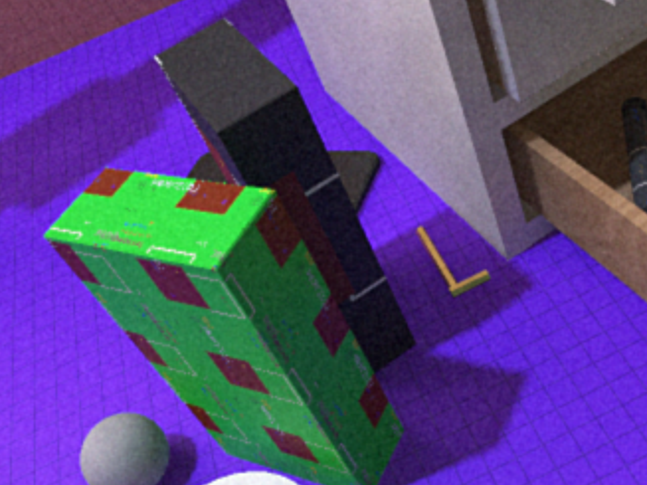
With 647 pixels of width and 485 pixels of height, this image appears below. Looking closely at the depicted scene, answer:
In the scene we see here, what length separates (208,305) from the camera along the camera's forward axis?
0.33 metres

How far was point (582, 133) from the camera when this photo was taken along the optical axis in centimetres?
50.4

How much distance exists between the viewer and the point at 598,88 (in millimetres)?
528

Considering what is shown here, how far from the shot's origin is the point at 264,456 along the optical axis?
0.43 metres

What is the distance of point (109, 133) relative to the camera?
734 mm

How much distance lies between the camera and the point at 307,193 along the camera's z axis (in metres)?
0.38

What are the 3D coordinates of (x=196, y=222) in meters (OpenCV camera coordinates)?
(-0.045, -0.007, 0.321)

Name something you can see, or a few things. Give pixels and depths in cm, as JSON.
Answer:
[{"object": "hex key", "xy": [446, 270], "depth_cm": 48.8}, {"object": "ball", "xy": [123, 456], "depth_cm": 43.8}, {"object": "box", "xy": [289, 165], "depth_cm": 36.8}]

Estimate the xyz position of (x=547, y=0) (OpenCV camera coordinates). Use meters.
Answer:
(0.103, -0.111, 0.382)

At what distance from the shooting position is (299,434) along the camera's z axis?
38.7 cm

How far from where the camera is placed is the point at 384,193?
0.56 meters
